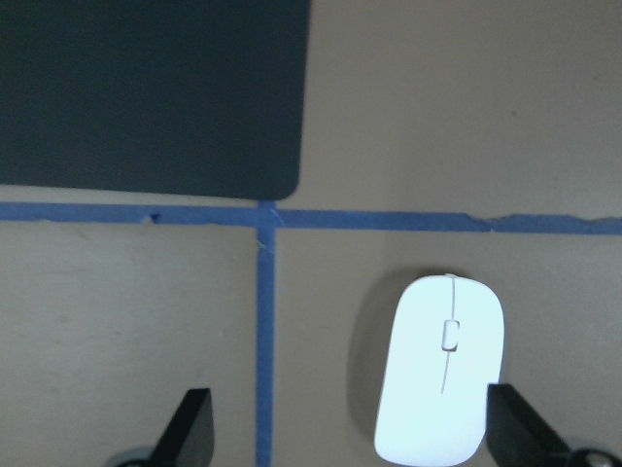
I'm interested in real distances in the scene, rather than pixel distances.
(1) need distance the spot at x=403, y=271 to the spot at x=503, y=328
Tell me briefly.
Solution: I'd say 6.4 centimeters.
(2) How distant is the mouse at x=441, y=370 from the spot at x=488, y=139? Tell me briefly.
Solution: The distance is about 11.7 centimeters.
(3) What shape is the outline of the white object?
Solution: A rounded rectangle
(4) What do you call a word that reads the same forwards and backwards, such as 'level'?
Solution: A palindrome
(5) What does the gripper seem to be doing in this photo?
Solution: It seems to be lining up to pick up a computer mouse.
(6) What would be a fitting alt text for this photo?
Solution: A white computer mouse sits between dark gripper fingers on a table marked with blue tape, near a dark flat item.
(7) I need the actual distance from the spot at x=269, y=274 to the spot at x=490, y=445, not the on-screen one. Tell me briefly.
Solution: ~13.3 centimeters
